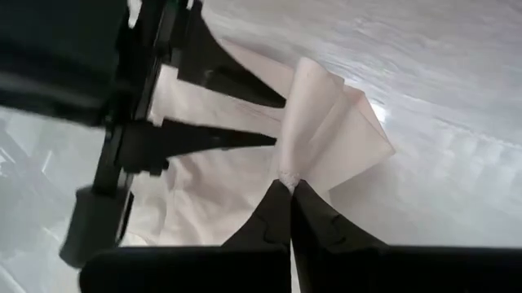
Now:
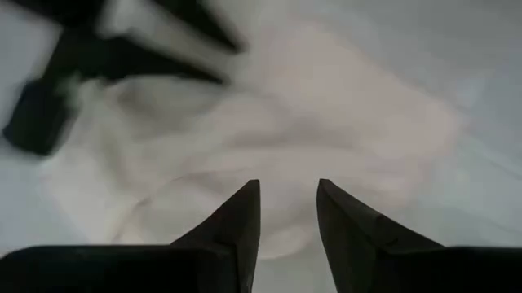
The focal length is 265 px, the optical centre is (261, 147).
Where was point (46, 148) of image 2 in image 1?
moved
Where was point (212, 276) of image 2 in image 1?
on the gripper
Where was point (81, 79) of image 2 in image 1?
moved
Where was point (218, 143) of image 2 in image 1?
hidden
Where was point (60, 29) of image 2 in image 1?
moved
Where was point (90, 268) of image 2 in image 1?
on the gripper
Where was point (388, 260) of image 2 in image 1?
on the gripper
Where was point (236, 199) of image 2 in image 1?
on the gripper
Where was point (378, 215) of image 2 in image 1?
on the gripper
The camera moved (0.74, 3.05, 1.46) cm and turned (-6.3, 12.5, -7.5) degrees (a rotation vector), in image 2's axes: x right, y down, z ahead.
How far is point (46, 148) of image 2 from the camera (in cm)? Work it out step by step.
In image 1: it moved, so can't triangulate
Depth by eye ~ 12.6 cm
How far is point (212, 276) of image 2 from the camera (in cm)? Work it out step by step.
In image 1: it moves with the camera, so can't triangulate
Depth by eye ~ 4.0 cm
